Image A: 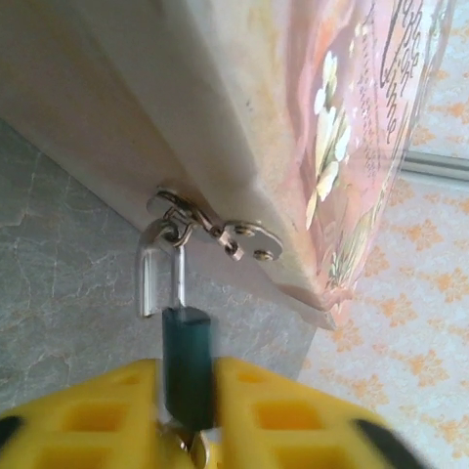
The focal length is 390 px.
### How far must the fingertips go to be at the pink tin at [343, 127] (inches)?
2.8 inches.

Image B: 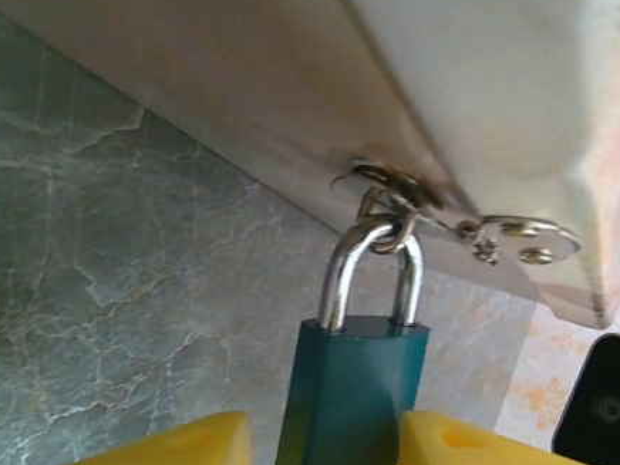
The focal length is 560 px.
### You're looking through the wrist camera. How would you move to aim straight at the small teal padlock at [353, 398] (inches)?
Right: 0.2 inches and up: 0.5 inches.

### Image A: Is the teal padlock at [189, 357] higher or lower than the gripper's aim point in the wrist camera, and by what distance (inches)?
Up: 0.5 inches.

